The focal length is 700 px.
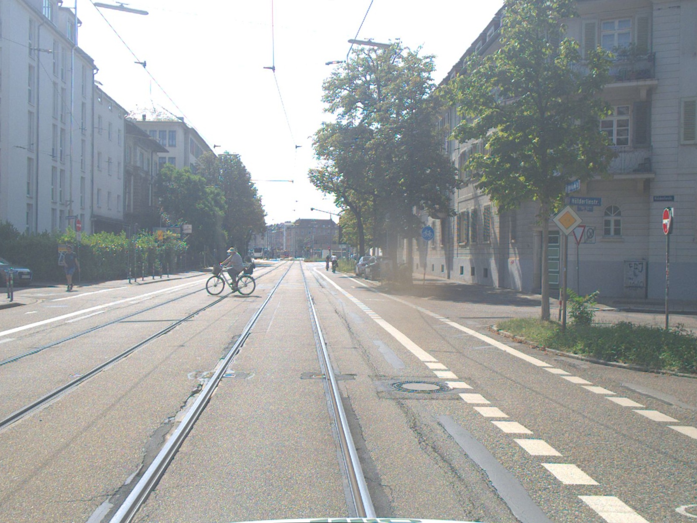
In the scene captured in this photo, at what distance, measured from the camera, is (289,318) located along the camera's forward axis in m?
16.9

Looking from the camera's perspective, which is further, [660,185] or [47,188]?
[47,188]

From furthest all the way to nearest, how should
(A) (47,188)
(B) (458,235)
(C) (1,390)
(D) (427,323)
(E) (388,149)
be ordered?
1. (A) (47,188)
2. (B) (458,235)
3. (E) (388,149)
4. (D) (427,323)
5. (C) (1,390)

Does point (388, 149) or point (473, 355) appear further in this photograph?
point (388, 149)

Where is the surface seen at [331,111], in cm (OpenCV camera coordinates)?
(-96, -816, 4005)

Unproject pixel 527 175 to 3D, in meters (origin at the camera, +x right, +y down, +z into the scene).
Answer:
(3.85, -1.76, 15.27)

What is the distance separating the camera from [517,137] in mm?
15117

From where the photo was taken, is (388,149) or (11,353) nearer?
(11,353)

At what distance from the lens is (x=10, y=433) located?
229 inches

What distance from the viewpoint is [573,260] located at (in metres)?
27.8

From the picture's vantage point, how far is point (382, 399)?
7682 mm

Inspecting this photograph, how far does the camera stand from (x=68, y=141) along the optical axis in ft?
162

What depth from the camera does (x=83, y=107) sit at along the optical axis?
5332cm

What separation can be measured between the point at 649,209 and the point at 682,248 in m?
1.83

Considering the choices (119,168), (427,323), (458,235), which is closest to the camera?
(427,323)

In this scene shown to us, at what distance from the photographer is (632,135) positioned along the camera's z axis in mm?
27446

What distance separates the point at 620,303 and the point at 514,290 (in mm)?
6410

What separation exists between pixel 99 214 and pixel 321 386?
5324 centimetres

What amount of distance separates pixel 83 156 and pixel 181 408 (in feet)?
166

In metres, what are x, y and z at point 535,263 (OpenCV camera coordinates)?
(7.90, 0.07, 29.96)

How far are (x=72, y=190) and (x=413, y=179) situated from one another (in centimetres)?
2897

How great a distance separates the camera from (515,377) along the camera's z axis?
9354 mm

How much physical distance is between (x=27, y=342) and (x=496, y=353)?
7.94 metres
